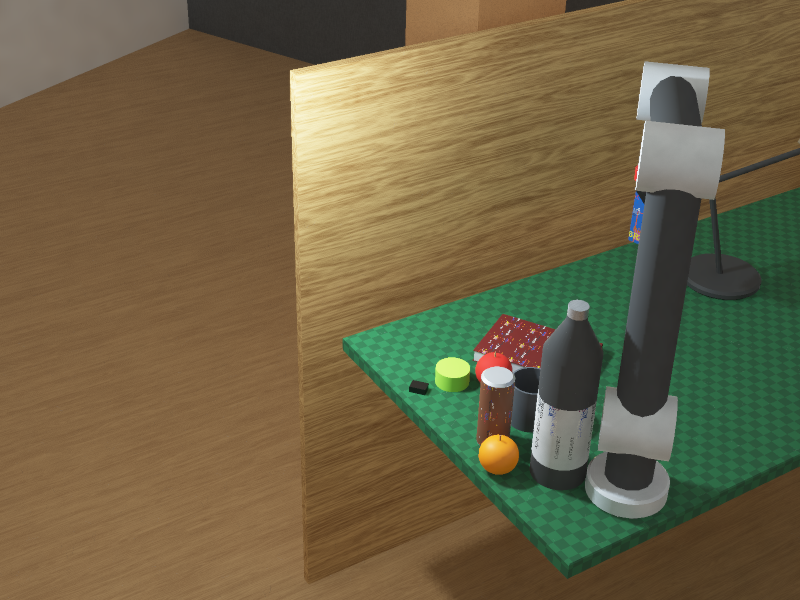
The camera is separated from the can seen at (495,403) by 1.84 metres.
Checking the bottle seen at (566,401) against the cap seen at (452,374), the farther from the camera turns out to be the cap.
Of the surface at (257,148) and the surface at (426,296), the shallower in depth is the surface at (426,296).
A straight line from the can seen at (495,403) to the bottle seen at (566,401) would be 0.15 metres long.
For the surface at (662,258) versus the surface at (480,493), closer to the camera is the surface at (662,258).
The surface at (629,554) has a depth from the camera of 2.76 metres.
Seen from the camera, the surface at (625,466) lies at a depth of 1.76 metres.
